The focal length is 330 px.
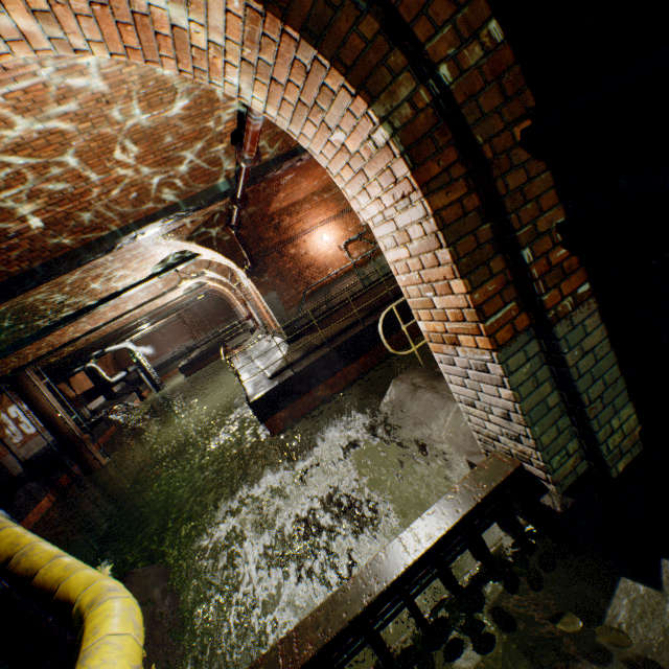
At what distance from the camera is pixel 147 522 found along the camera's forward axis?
1725cm

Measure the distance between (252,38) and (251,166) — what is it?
12.2 feet

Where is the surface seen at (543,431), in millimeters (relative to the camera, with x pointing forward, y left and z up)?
(2070, -1291, -598)

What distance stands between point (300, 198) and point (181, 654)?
11.3 metres

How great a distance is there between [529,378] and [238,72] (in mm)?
2384

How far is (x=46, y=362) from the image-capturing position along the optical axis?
56.2ft

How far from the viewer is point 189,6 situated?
1476 mm

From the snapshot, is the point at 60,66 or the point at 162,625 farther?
the point at 162,625

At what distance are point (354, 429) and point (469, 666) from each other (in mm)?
8101

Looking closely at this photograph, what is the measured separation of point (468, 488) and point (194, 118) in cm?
522

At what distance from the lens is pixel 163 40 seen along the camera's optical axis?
1678 millimetres

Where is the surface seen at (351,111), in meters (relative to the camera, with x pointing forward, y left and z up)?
(1.65, -0.09, 1.10)

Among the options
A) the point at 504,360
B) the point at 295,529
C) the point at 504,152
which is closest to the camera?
the point at 504,152

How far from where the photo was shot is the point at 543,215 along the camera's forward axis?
5.80 ft

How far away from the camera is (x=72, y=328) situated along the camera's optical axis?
509 inches

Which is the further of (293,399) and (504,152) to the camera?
(293,399)

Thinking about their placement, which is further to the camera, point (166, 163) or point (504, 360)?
point (166, 163)

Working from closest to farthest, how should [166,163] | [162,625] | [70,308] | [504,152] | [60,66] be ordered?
1. [504,152]
2. [60,66]
3. [162,625]
4. [166,163]
5. [70,308]

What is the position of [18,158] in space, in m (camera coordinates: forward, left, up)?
(3.44, 3.25, 1.81)

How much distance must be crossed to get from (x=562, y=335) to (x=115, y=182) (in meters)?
5.56

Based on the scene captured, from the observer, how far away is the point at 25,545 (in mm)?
3645

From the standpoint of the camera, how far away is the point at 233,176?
611cm

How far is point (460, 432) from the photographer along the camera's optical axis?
11.6ft
